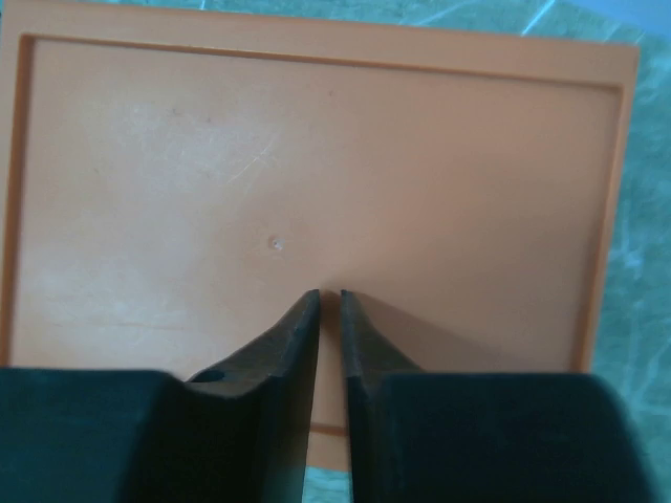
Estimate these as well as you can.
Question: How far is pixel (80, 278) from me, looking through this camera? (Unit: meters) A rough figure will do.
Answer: approximately 0.16 meters

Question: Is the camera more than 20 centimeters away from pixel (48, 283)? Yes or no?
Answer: no

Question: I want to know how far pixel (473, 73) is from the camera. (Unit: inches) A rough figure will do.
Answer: approximately 5 inches

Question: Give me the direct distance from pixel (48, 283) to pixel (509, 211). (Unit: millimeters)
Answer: approximately 174 millimeters

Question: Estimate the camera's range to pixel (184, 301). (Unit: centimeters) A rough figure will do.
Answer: approximately 15 centimeters

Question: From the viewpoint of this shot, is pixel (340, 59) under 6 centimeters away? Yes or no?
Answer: no

